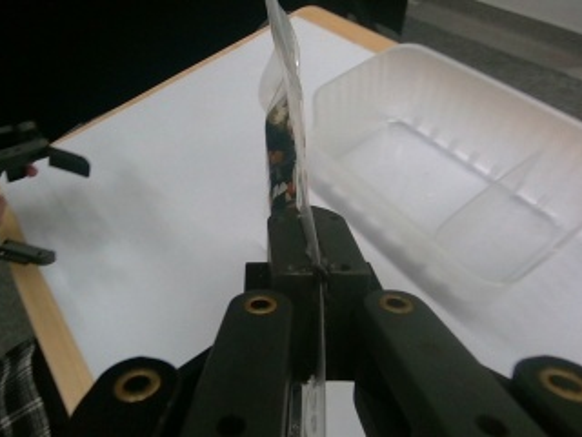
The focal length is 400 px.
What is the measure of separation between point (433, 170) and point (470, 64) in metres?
1.377

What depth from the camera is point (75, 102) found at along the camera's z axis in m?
1.299

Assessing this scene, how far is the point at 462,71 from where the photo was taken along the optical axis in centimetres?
38.2

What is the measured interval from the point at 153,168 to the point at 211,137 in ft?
0.263

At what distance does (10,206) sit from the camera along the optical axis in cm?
44.4

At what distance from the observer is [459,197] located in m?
0.404

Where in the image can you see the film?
(286, 137)

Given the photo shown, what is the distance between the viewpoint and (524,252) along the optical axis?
365mm

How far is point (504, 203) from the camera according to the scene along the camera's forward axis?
0.391m

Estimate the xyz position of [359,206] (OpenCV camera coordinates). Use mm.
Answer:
(68, -12, 402)

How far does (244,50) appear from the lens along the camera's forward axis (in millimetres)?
586

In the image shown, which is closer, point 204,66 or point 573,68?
point 204,66

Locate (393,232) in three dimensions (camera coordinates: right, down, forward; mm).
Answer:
(95, 13, 375)

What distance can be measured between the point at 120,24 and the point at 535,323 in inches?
54.25

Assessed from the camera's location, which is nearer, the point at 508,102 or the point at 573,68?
the point at 508,102

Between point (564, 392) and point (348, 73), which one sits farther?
point (348, 73)

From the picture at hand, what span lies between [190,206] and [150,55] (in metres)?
1.185

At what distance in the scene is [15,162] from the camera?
0.342 metres
